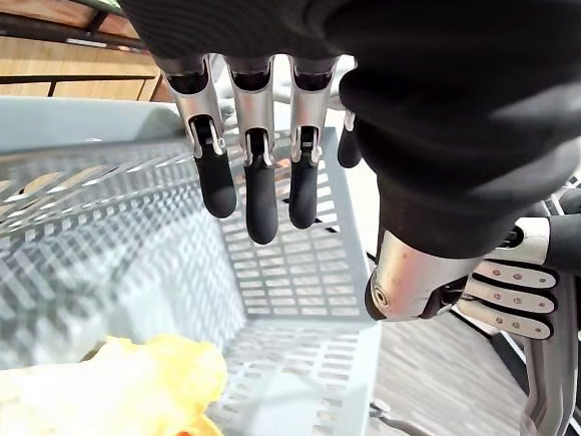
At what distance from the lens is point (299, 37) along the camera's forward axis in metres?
0.074

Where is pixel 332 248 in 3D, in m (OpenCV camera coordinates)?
(0.048, 0.035, 0.348)

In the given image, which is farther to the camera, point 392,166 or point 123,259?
point 123,259

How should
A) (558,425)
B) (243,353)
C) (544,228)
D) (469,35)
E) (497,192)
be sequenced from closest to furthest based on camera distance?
1. (469,35)
2. (497,192)
3. (544,228)
4. (558,425)
5. (243,353)

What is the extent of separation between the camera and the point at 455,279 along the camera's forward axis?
0.348 ft

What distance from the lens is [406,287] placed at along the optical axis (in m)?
0.115

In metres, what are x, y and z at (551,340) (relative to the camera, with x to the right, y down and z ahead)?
(0.139, 0.065, 0.160)

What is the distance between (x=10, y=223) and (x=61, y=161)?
111mm

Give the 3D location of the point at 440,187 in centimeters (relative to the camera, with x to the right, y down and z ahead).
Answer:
(3.4, -0.7, 7.0)

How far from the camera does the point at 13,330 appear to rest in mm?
196

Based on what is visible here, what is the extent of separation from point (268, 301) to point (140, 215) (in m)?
0.195

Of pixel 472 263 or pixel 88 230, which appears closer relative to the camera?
pixel 472 263

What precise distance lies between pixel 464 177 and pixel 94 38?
738 mm

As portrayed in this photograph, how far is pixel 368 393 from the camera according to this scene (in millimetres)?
263

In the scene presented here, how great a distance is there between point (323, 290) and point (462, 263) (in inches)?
11.13

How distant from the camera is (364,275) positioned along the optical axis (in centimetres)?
34.1

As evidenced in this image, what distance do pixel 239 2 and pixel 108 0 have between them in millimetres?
656

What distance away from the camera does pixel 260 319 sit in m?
0.414

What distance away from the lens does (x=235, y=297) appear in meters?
0.403

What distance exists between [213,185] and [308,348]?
257 mm

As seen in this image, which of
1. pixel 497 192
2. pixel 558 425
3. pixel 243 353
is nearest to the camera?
pixel 497 192

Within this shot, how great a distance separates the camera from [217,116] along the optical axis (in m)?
0.126

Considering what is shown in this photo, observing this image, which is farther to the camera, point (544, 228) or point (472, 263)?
point (544, 228)
